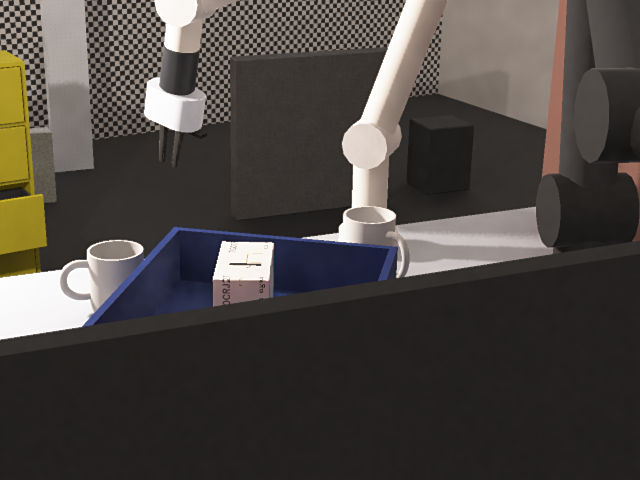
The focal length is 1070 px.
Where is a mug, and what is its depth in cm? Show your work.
Pixel: (103, 270)
Endpoints: (71, 298), (124, 241)
Apparent span = sqrt((124 - 71)^2 + (298 - 241)^2) = 78 px
Real span: about 10.0 cm
Distance = focal length * real span / apparent span = 1070 * 10.0 / 78 = 137.2 cm
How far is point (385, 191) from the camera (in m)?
1.527
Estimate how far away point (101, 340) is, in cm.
57.4
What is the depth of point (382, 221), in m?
1.445
